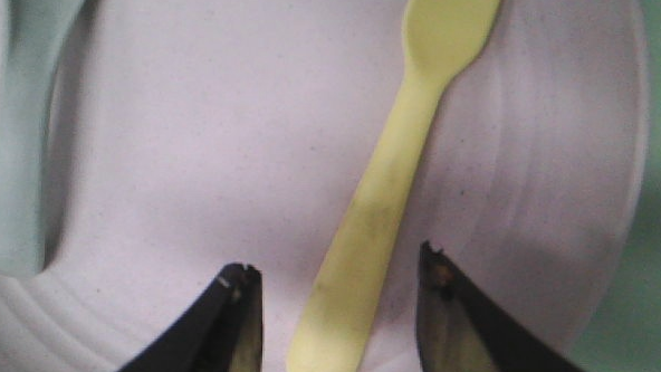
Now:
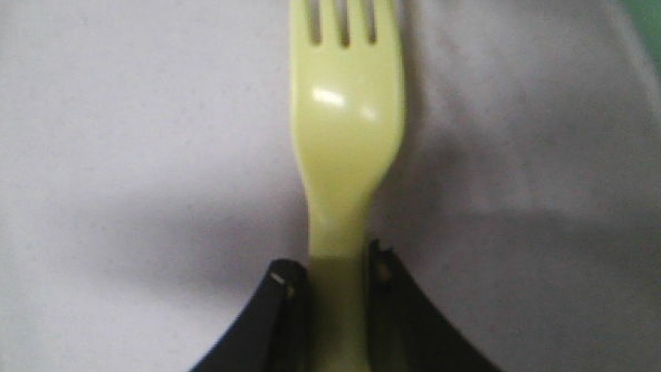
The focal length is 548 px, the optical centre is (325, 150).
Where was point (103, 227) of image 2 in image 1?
[208, 59]
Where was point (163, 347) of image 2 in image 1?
[231, 165]
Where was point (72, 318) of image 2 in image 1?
[163, 128]
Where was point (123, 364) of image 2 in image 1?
[195, 173]
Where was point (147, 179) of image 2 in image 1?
[253, 28]
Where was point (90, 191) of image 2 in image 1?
[206, 29]
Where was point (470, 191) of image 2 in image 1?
[494, 85]
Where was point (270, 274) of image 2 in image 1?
on the gripper
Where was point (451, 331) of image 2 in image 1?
on the gripper
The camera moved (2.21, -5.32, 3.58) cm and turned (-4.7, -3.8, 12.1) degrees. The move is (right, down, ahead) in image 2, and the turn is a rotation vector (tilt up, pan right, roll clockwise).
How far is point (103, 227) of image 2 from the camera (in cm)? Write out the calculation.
Match in image 1: (208, 59)
Lens distortion: small
With the camera's turn undone = (208, 59) rotated by (4.7, 3.8, -12.1) degrees = (223, 37)
Disparity in y = 37 - 227 = -190 px
Pixels from centre = 37 - 150 = -113 px
Depth = (focal length · move down - pixels from centre · move ahead) / disparity = (548 · (-5.32) - (-113) · 3.58) / (-190) = (-2915.36 - (-404.54)) / (-190) = -2510.82 / (-190) = 13.2 cm
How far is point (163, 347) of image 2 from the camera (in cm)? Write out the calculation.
Match in image 1: (231, 165)
Lens distortion: small
With the camera's turn undone = (231, 165) rotated by (4.7, 3.8, -12.1) degrees = (268, 136)
Disparity in y = 136 - 347 = -211 px
Pixels from centre = 136 - 150 = -14 px
Depth = (focal length · move down - pixels from centre · move ahead) / disparity = (548 · (-5.32) - (-14) · 3.58) / (-211) = (-2915.36 - (-50.12)) / (-211) = -2865.24 / (-211) = 13.6 cm
